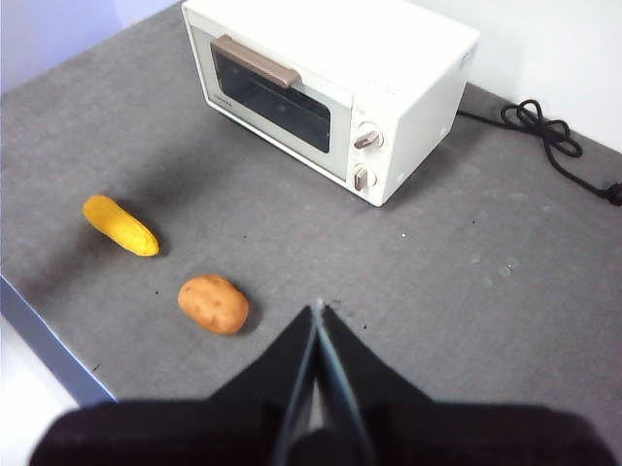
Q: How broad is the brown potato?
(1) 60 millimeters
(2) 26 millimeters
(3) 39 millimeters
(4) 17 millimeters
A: 1
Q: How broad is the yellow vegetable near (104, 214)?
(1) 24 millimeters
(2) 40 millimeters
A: 2
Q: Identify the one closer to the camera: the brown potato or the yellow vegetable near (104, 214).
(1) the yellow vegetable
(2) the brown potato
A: 2
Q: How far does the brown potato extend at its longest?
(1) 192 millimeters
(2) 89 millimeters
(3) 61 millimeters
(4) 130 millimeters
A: 2
